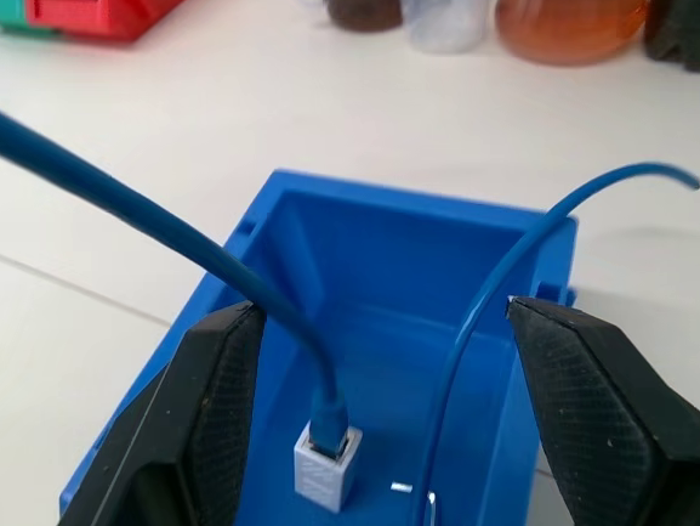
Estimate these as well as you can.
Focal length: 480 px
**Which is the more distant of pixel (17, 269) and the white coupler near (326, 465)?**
Pixel (17, 269) is the more distant one.

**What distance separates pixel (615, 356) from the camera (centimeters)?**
Roughly 7.2 cm from the viewpoint.

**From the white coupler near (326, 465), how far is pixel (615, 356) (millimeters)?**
About 118 mm apart.

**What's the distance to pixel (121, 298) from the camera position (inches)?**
Maybe 11.2 in.

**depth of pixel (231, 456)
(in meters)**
Looks like 0.073 m.

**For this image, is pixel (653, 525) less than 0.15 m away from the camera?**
yes

